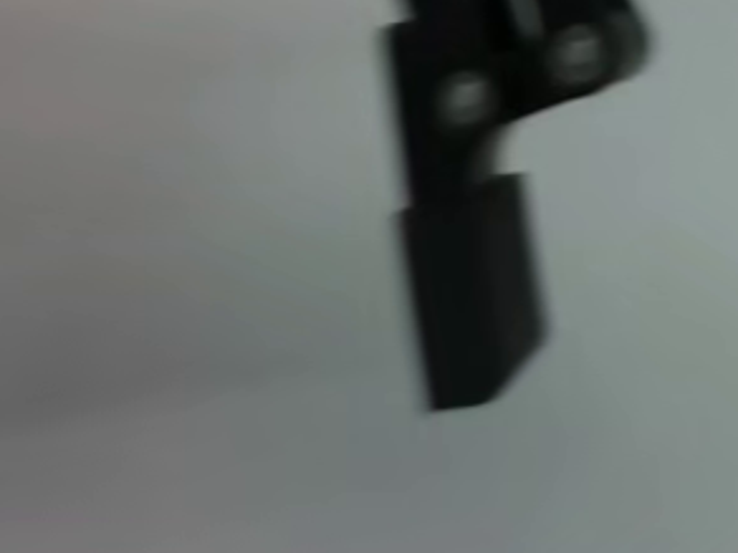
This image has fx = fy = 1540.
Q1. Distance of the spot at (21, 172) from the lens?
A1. Roughly 29.5 cm.

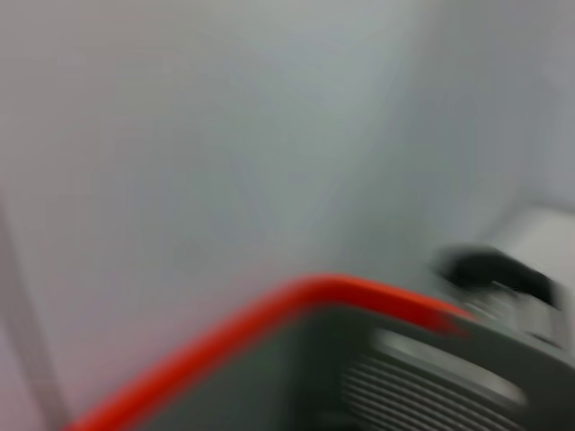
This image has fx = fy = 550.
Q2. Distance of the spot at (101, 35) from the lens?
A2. Roughly 30.5 cm.

